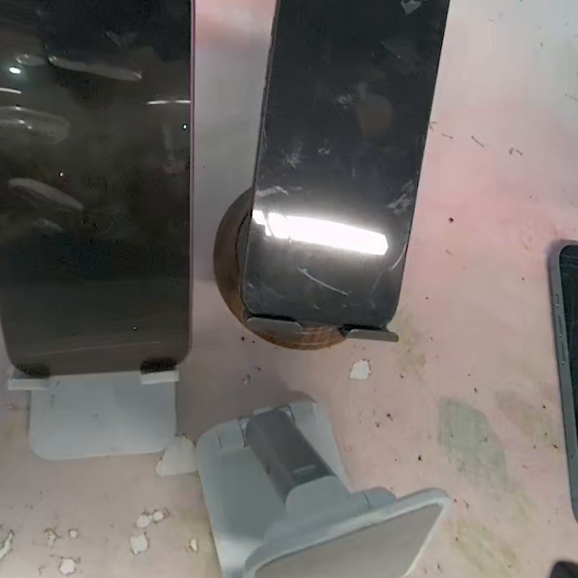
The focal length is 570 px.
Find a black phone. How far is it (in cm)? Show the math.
Pixel: (343, 132)
Endpoints: (260, 127), (424, 152)
Apparent span = √((424 - 260)² + (152 - 127)²) = 166 px
True span ≈ 7.1 cm
Depth = focal length · true span / apparent span = 570 · 7.1 / 166 = 24.4 cm
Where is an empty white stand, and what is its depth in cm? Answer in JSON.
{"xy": [309, 551], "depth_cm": 16.6}
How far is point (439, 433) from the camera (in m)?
0.29
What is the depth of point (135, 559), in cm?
25.6
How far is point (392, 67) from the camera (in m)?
0.24
